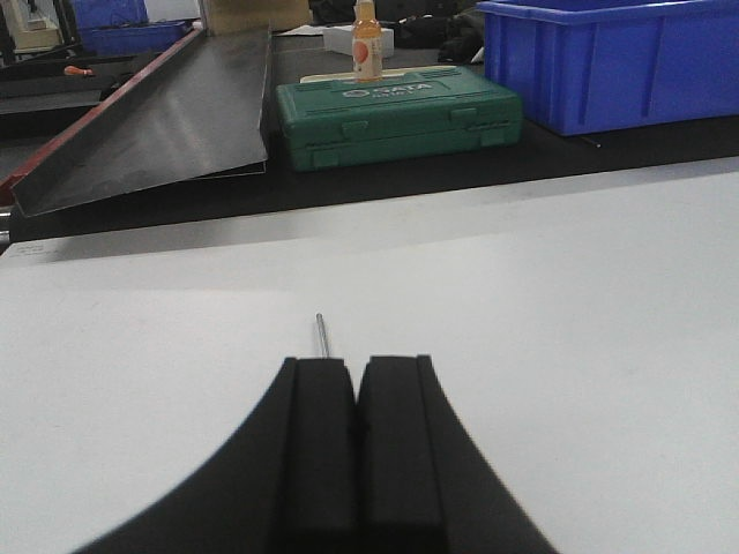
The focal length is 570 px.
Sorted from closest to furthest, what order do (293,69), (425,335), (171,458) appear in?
(171,458), (425,335), (293,69)

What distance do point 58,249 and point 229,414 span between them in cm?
42.2

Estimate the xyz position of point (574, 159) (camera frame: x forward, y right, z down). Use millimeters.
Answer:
(827, 315, -135)

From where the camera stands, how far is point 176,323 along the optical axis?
0.542 meters

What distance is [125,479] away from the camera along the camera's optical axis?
37.5 cm

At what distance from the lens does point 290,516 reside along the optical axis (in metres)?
0.074

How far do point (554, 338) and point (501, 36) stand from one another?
683 millimetres

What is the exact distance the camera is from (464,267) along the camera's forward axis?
1.979 ft

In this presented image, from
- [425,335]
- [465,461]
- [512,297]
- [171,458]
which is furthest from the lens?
[512,297]

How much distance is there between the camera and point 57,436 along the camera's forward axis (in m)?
0.416

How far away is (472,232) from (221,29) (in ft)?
7.017

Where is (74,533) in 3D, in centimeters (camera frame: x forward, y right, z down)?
(34.0, -16.7, 16.6)

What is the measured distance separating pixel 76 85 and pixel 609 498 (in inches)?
89.99

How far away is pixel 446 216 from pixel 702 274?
28.7 centimetres

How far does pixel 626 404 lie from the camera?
40.5 centimetres

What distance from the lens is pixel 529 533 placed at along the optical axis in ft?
0.230

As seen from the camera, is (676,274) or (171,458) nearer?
(171,458)

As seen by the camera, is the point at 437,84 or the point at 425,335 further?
the point at 437,84

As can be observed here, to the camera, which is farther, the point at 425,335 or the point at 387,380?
the point at 425,335

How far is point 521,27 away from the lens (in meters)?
0.907

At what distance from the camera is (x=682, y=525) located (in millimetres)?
317

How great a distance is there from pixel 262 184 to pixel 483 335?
418 mm

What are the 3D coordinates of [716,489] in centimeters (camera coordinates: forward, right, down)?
(33.6, 21.1, 13.9)
